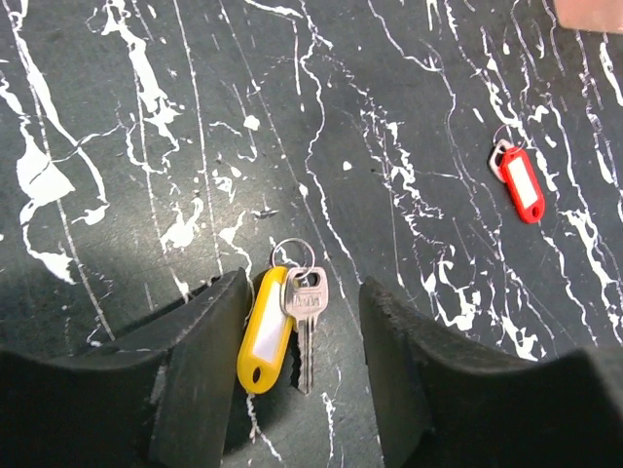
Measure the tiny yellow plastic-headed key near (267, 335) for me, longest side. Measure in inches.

Maybe 1.8 in.

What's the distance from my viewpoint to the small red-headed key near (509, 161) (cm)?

It's roughly 22.6 cm from the lens.

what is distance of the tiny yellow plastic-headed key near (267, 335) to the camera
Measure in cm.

14.5 cm, roughly.

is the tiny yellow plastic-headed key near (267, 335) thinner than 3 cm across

Yes.

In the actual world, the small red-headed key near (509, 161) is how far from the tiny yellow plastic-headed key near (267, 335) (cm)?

It's about 17.9 cm.

